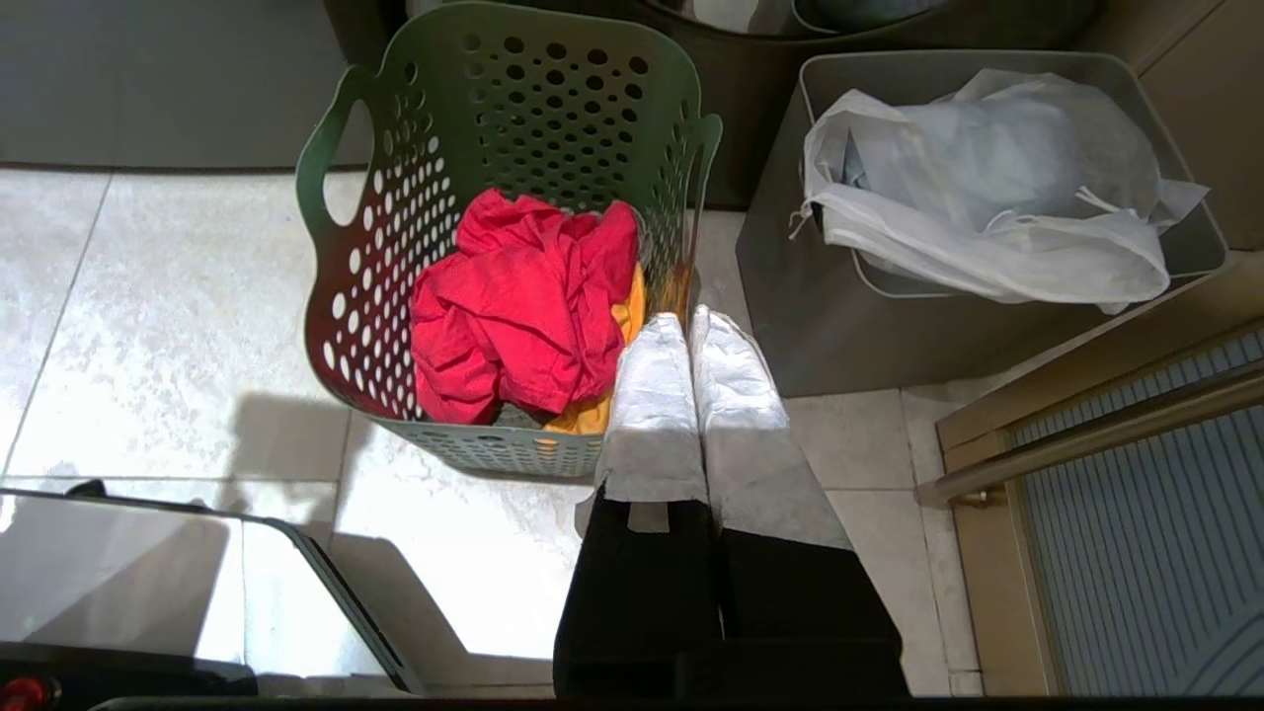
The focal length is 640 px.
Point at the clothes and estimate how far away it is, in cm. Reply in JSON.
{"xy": [524, 305], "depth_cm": 56.7}
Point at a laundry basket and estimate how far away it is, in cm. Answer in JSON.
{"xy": [513, 236], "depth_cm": 65.0}
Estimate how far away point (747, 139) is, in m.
0.74
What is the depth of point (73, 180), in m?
0.79
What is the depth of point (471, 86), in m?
0.64
